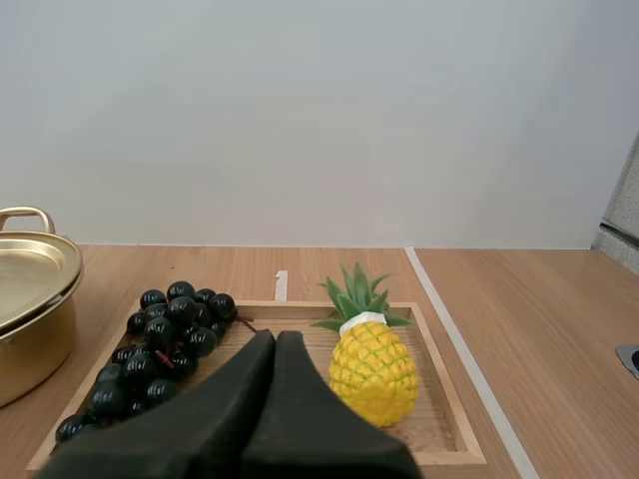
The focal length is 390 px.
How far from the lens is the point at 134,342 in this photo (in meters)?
0.319

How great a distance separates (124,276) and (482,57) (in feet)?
1.509

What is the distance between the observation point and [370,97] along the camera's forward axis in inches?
16.74

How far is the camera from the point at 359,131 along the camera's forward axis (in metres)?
0.443

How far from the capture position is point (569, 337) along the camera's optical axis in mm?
367

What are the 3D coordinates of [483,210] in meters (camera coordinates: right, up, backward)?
(0.209, 0.043, -0.500)

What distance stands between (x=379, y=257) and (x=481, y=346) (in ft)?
0.574

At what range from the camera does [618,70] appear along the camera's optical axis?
42.6cm

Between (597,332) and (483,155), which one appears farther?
(483,155)

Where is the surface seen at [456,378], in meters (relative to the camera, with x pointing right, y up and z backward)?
(0.111, -0.111, -0.316)

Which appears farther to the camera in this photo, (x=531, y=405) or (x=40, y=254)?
(x=40, y=254)

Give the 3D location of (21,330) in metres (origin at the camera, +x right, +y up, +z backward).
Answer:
(-0.196, -0.057, -0.249)

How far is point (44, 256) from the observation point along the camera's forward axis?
32.4cm

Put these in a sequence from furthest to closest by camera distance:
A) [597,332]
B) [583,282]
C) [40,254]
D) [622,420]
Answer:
1. [583,282]
2. [597,332]
3. [40,254]
4. [622,420]

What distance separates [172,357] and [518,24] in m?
0.453

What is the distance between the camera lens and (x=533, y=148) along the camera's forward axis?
0.464 metres

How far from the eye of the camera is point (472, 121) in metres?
0.444

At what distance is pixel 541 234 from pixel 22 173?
655 mm

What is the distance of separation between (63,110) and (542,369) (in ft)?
1.771

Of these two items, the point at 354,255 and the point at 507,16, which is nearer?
the point at 507,16

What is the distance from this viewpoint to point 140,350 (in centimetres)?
26.0

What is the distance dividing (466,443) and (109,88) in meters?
0.459

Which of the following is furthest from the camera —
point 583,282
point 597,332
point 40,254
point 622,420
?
point 583,282
